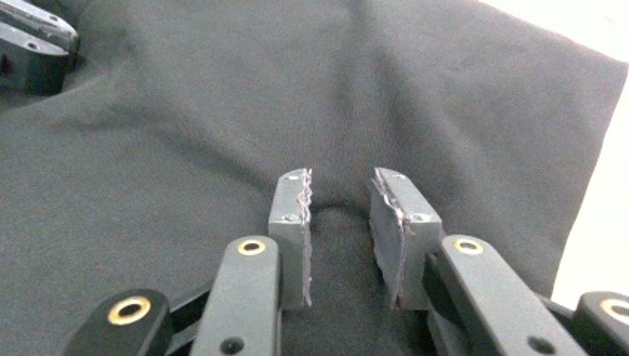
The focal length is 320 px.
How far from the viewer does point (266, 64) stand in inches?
6.08

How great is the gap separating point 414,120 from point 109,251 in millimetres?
114

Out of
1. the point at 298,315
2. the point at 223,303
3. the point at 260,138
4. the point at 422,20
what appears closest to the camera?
the point at 223,303

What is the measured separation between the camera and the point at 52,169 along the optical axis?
11.6cm

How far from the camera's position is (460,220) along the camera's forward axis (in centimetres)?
10.2

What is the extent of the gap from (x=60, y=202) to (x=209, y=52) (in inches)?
3.63

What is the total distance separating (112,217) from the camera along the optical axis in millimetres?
103

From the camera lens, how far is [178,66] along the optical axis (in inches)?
5.75

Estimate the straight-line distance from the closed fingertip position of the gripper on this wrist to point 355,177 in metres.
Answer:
0.009

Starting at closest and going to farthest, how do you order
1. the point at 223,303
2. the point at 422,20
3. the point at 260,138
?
the point at 223,303, the point at 260,138, the point at 422,20

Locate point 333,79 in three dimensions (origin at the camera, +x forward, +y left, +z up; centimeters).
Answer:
(14.5, -0.9, 4.4)

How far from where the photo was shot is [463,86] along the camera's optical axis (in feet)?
0.47

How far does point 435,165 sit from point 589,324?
0.07m

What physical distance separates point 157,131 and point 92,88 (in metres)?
0.04

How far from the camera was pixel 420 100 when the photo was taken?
130 millimetres

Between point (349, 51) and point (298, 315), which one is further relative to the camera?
point (349, 51)

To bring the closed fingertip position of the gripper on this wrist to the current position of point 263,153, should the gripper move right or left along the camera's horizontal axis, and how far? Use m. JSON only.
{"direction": "left", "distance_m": 0.028}

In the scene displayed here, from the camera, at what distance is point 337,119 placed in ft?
0.43

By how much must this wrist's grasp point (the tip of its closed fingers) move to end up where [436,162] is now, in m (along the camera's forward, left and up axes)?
(0.002, -0.035, 0.012)

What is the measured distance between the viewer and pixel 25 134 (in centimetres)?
12.9

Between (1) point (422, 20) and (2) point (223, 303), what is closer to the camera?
(2) point (223, 303)

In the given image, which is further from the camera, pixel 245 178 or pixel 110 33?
pixel 110 33

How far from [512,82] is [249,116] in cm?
12.1

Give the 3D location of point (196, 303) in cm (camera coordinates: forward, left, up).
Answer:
(6.0, 2.2, -2.4)

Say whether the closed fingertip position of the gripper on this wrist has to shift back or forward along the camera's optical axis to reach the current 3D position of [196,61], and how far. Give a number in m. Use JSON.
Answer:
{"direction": "forward", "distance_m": 0.038}

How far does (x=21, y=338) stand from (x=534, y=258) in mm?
149

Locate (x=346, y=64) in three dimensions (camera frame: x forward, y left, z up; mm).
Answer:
(150, -15, 53)
